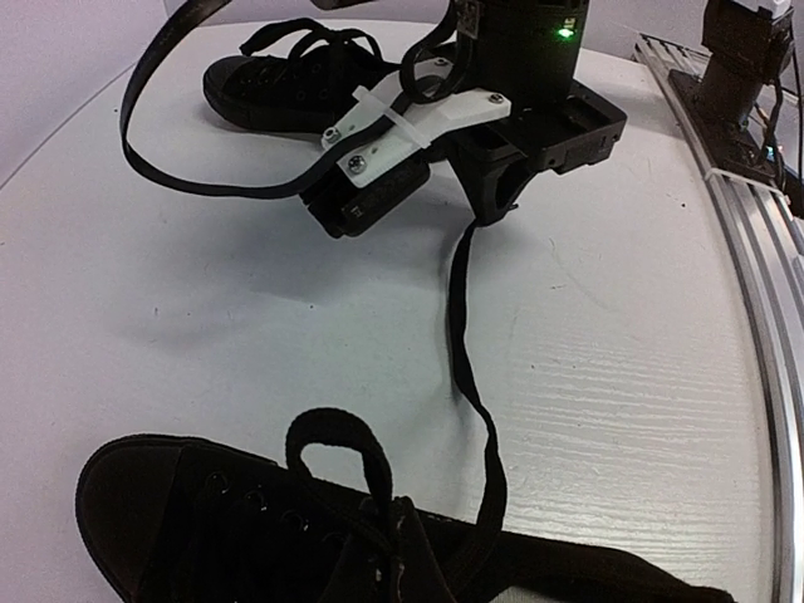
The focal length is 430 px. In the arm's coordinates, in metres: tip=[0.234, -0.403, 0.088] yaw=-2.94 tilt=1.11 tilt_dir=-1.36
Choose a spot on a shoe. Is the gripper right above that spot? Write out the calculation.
Shoe: pixel (299, 93)
Going straight down, the gripper lands at: (398, 540)
Error right in the picture: about -0.070 m
Error up in the picture: about 0.287 m
Picture right, in the arm's axes = (cos(yaw), sin(yaw)) = (cos(-2.94), sin(-2.94)) = (-0.980, -0.200)
Picture up, in the arm's axes = (-sin(yaw), cos(yaw)) = (0.200, -0.980)
Move = error right * picture right + error up * picture up = -0.070 * (-0.980, -0.200) + 0.287 * (0.200, -0.980) = (0.126, -0.267) m
Goal = tip + move = (0.234, -0.403) + (0.126, -0.267) = (0.360, -0.670) m
Length of the move = sqrt(0.126^2 + (-0.267)^2) = 0.295 m
Lined up (within 0.02 m)? 0.295 >= 0.02, so no
